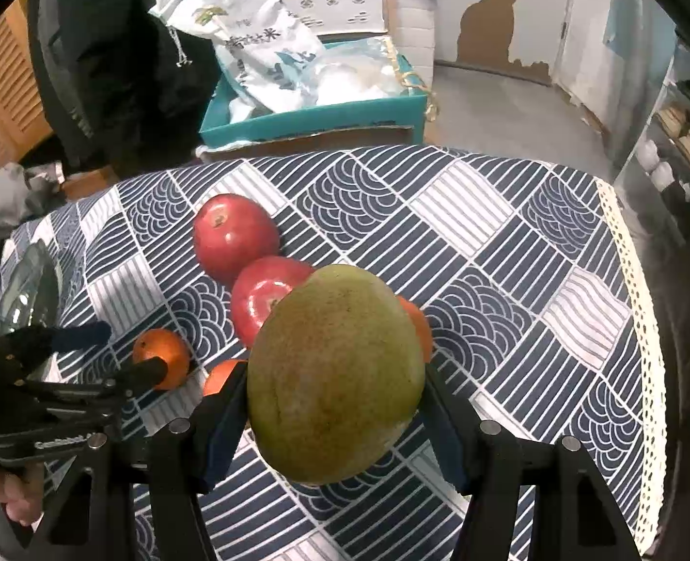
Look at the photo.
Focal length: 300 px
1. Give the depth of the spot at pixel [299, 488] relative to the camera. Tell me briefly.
The estimated depth of the spot at pixel [299, 488] from the camera is 6.4 inches.
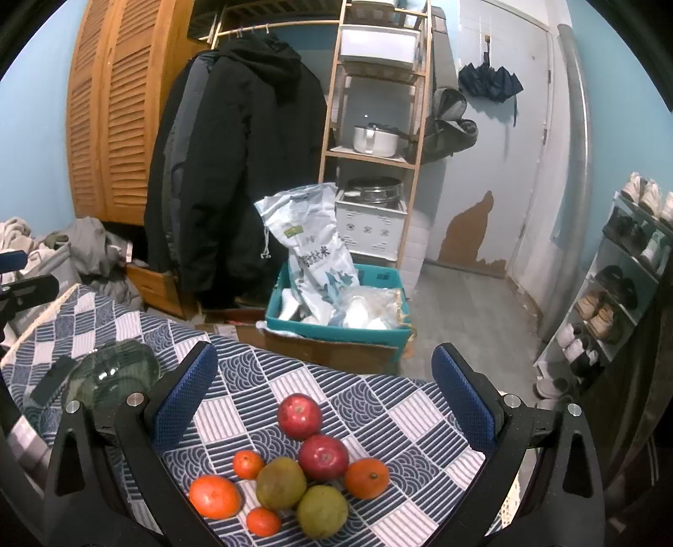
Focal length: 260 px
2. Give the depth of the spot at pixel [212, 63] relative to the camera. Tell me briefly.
The estimated depth of the spot at pixel [212, 63] from the camera is 20.2 inches.
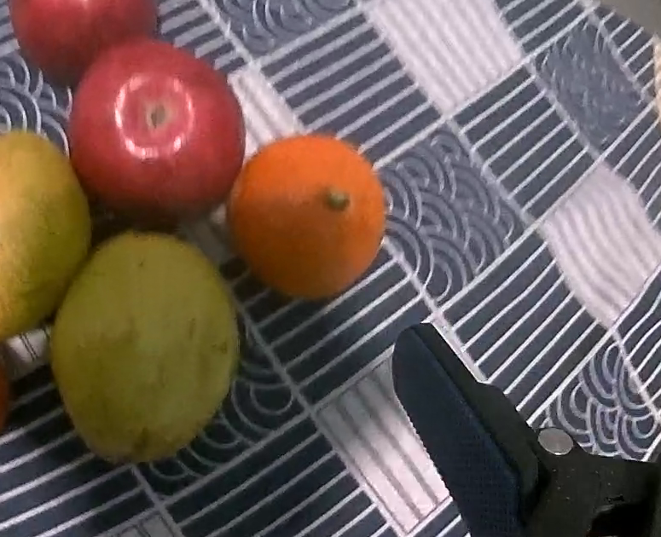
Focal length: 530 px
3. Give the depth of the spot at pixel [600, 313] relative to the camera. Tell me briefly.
The estimated depth of the spot at pixel [600, 313] from the camera is 10.3 inches.
